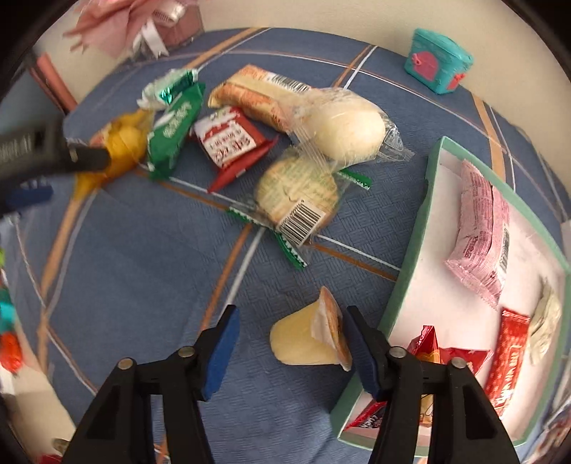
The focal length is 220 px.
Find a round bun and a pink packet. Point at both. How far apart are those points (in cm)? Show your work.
Round bun: pixel (292, 179), depth ≈ 13.0 cm
Pink packet: pixel (476, 274), depth ≈ 10.4 cm
Difference across the image ≈ 13.4 cm
Depth difference = 13.0 - 10.4 = 2.6 cm
Distance = sqrt(difference across the image^2 + depth difference^2) = sqrt(13.4^2 + 2.6^2) = 13.6 cm
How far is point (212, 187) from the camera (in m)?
0.135
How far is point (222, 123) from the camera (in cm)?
14.4
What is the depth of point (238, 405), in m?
0.113
